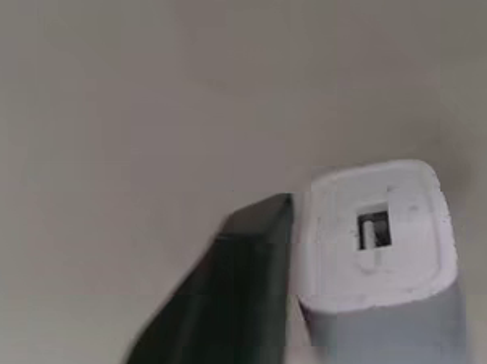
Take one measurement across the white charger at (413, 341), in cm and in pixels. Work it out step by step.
Physical size ≈ 2.1 cm
Edge pixels: (318, 357), (466, 333)
Size in the image = √((466 − 318)² + (357 − 333)²) = 150 px
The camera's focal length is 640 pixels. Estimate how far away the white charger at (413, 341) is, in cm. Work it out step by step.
Depth = focal length × physical size ÷ size in the image = 640 × 2.1 ÷ 150 = 9.0 cm
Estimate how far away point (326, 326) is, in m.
0.088
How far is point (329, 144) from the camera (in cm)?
11.3
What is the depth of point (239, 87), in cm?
10.8
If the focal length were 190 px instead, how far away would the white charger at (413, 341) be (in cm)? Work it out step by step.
Depth = focal length × physical size ÷ size in the image = 190 × 2.1 ÷ 150 = 2.7 cm
